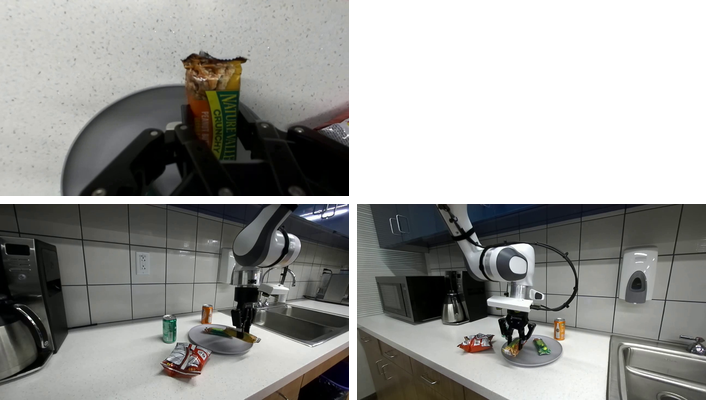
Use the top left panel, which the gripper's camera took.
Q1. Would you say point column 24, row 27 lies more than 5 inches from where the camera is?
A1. Yes

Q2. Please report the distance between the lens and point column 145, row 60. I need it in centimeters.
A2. The camera is 21.7 centimeters from point column 145, row 60.

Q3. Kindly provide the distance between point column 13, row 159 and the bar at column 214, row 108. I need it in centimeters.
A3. I'd say 23.6 centimeters.

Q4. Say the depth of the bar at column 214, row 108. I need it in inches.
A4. 6.2 inches or so.

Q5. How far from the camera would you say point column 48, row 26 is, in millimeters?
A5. It's about 201 millimeters away.

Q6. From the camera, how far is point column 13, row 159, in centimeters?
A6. 22.9 centimeters or so.

